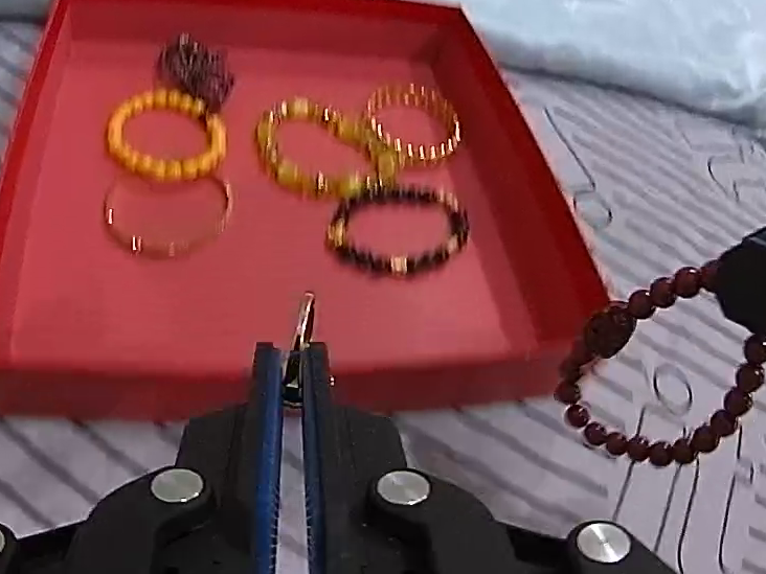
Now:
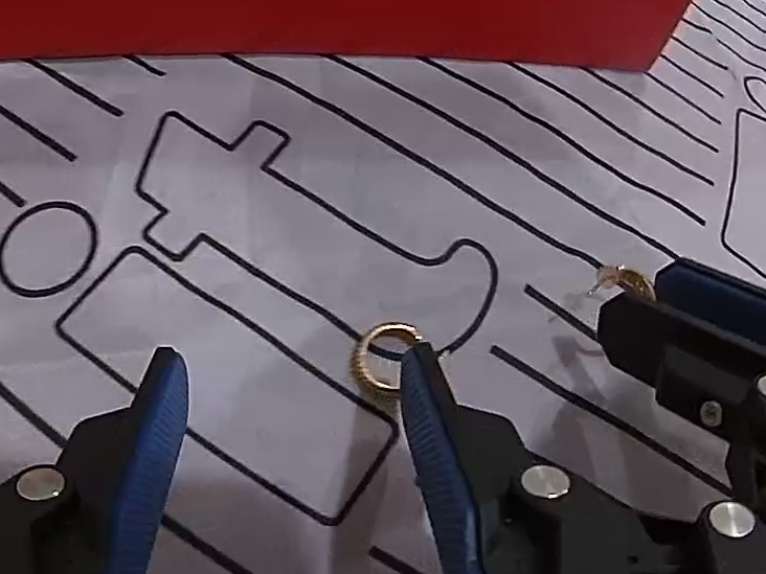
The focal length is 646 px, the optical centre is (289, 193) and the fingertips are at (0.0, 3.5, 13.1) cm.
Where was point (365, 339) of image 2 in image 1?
out of view
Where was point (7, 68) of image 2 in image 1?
[47, 424]
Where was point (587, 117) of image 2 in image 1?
[511, 453]
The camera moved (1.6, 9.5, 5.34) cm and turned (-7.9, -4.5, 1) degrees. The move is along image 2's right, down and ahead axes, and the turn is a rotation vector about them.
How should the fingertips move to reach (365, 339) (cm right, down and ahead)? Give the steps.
Same point in image 1: out of view, so can't triangulate
Depth by eye ≈ 14.1 cm
Right of the camera = (x - centre x) * depth / focal length = (365 - 289) * 14.1 / 646 = 1.7 cm
Down from the camera = (y - centre y) * depth / focal length = (339 - 193) * 14.1 / 646 = 3.2 cm
From the fingertips = (right, down, depth) - fingertips = (1.7, 3.2, 14.1) - (0.0, 3.5, 13.1) = (1.7, -0.3, 1.0) cm
Between the fingers? maybe
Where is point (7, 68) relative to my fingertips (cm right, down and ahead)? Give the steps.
Same point in image 1: (47, 424)
Lens distortion: too large to triangulate
Depth by eye ≈ 18.0 cm
Right of the camera ≈ -8.6 cm
Down from the camera ≈ -3.8 cm
From the fingertips = (right, down, depth) - fingertips = (-8.6, -3.8, 18.0) - (0.0, 3.5, 13.1) = (-8.6, -7.3, 4.9) cm
Between the fingers? no
